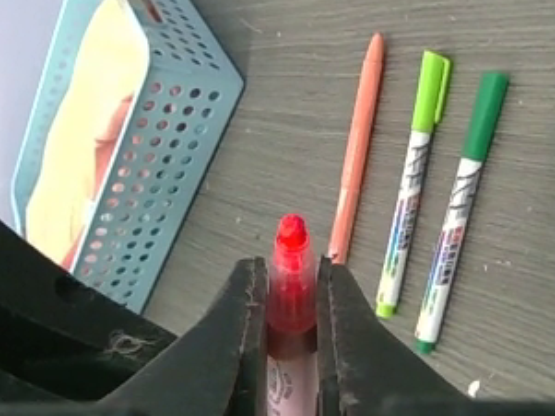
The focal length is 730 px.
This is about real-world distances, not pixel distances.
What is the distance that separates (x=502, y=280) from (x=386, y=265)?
0.07 m

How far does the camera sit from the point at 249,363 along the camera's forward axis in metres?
0.09

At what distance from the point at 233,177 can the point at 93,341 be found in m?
0.38

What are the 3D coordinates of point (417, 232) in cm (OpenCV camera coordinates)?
(7.3, 1.3, 37.6)

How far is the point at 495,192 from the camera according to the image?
13.19 inches

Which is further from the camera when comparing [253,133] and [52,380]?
[253,133]

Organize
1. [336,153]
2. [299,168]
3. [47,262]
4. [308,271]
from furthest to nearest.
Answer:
1. [299,168]
2. [336,153]
3. [47,262]
4. [308,271]

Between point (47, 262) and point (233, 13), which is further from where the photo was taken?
point (233, 13)

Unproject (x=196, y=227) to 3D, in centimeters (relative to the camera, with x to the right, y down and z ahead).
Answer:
(-6.4, 1.5, 58.4)

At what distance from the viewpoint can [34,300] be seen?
0.546 ft

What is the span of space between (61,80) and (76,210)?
158 mm

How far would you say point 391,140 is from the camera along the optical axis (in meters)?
0.40

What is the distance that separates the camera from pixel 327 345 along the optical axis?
3.88 inches

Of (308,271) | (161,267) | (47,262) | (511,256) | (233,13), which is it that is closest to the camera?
(308,271)

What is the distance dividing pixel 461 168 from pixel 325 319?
24.9cm

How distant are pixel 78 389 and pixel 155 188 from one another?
39.2 centimetres

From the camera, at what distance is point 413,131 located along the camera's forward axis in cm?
37.0

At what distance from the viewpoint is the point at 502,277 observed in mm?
330

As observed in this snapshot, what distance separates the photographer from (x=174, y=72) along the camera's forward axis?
1.614 feet

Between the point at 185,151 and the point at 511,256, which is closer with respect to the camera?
the point at 511,256

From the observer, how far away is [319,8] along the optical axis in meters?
0.46

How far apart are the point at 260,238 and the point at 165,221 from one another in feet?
0.38

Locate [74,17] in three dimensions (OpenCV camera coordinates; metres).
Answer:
(-0.180, -0.170, 0.643)
